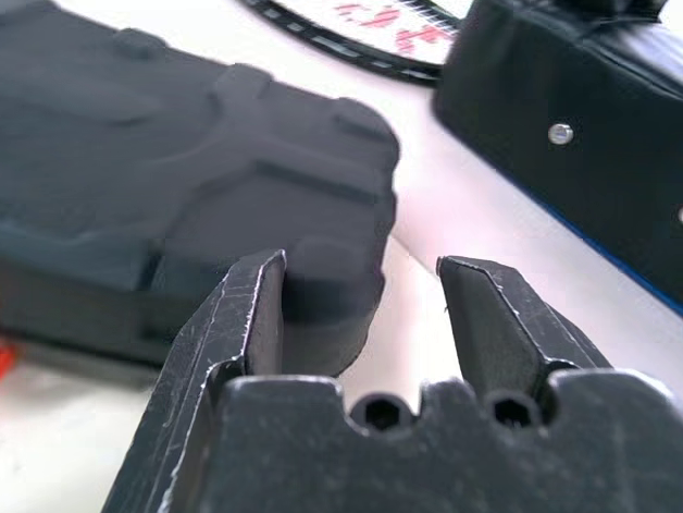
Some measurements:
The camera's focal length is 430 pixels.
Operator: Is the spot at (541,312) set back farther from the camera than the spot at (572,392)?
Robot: yes
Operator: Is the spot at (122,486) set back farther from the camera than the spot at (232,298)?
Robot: no
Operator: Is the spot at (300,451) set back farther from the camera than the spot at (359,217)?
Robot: no
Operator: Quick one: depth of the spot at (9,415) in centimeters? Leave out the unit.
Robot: 12.2
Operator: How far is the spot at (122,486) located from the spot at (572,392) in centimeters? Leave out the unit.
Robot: 4.9
